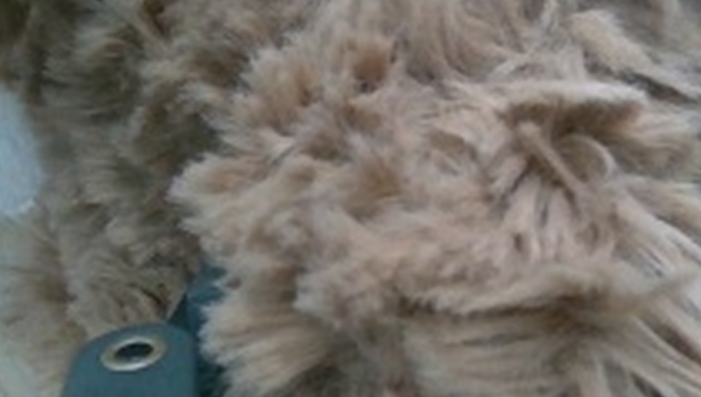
The distance between the camera and the spot at pixel (275, 271) comes out to 7.2 centimeters.
As far as I can tell, the spot at pixel (332, 128) is 7.6 centimeters from the camera.
Measured from the camera, the spot at pixel (402, 288) is 6.4 centimeters away.
Measured from the camera, the spot at pixel (1, 18) is 14.2 centimeters away.
